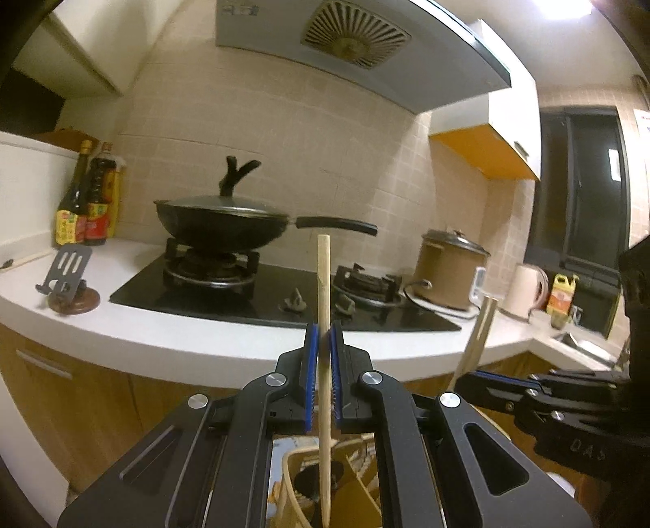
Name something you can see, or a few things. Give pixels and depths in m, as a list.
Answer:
- single wooden chopstick (324, 325): 0.120 m

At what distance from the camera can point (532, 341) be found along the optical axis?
1.972ft

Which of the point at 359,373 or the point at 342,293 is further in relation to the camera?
the point at 342,293

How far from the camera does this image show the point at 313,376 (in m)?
0.084

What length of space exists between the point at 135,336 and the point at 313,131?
81.9cm

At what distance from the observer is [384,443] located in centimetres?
5.2

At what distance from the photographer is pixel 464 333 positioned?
0.529m

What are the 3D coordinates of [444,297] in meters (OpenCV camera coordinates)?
(0.395, 0.094, 0.759)

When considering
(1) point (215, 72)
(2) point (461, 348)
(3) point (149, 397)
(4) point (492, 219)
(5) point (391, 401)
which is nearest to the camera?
(5) point (391, 401)

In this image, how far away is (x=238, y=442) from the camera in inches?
1.98

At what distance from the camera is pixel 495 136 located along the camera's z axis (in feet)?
2.302

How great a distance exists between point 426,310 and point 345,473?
583 mm

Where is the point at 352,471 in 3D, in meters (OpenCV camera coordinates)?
(0.019, 0.140, 0.131)

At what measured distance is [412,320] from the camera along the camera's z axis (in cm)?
53.8

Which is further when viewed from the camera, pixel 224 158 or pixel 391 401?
pixel 224 158

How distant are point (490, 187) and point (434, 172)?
471mm

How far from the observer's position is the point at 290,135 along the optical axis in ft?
2.510

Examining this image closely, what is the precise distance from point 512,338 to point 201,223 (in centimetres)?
82.2
